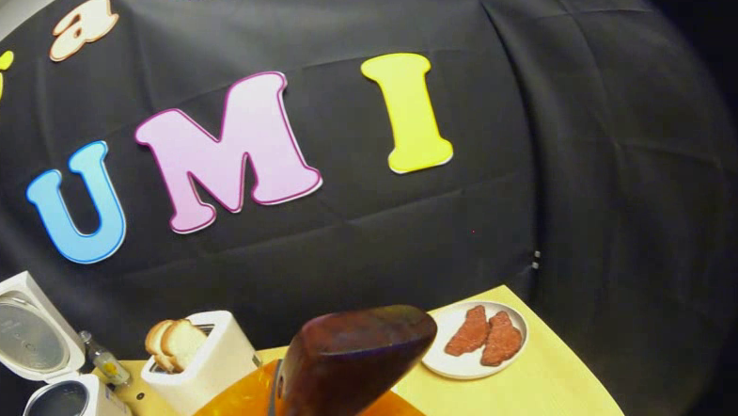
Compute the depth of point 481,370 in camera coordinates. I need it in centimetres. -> About 39.8 centimetres.
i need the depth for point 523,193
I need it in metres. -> About 0.793 metres.
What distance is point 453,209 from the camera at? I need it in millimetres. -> About 736 millimetres.
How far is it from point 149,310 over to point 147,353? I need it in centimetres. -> About 17.7 centimetres.
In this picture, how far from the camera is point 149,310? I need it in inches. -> About 22.5 inches.
